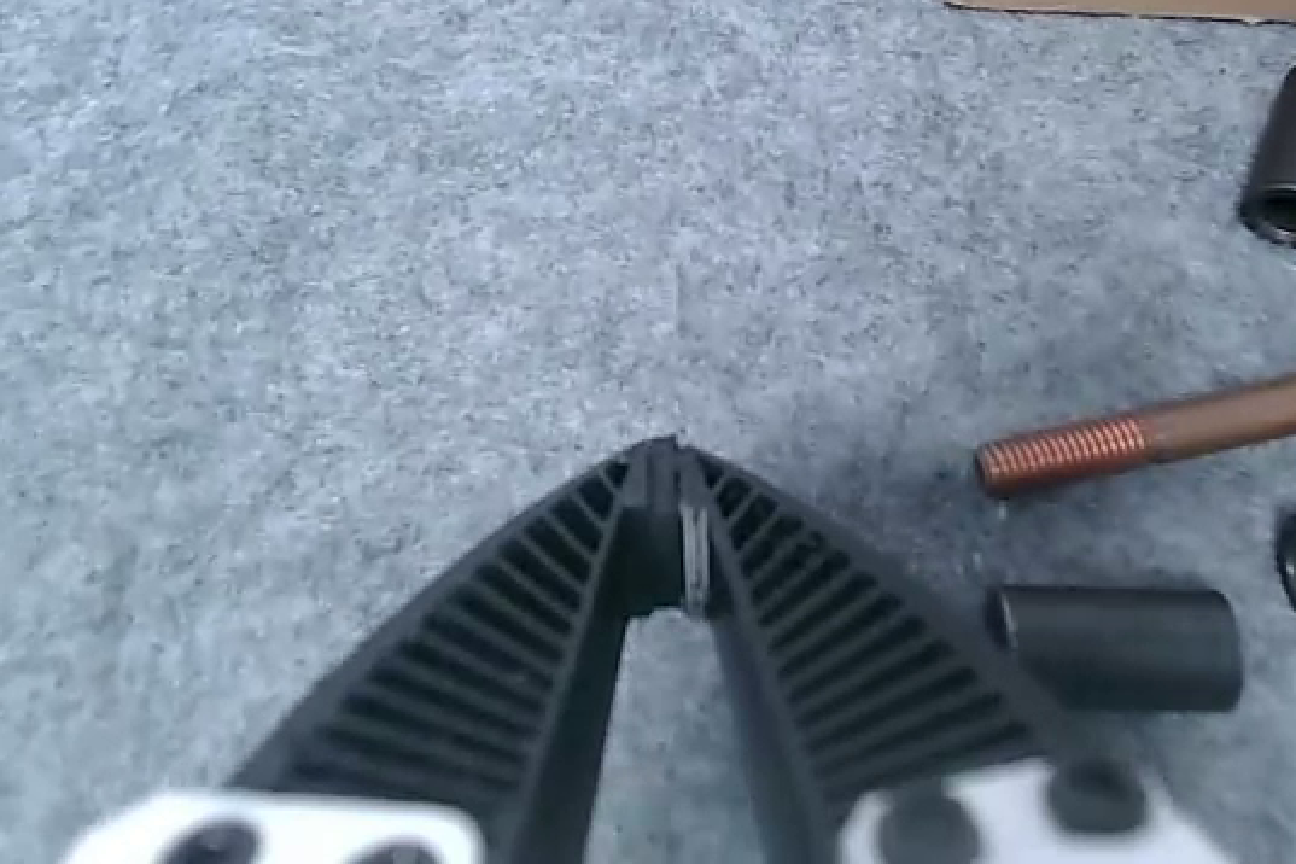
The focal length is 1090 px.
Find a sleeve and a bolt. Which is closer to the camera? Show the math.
Sleeve: pixel (1116, 650), depth ≈ 15.6 cm
Bolt: pixel (1207, 421), depth ≈ 18.0 cm
Compare the depths: 15.6 < 18.0
Closer to the camera: sleeve
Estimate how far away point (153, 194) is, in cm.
21.6
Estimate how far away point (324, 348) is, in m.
0.199
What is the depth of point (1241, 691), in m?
0.157
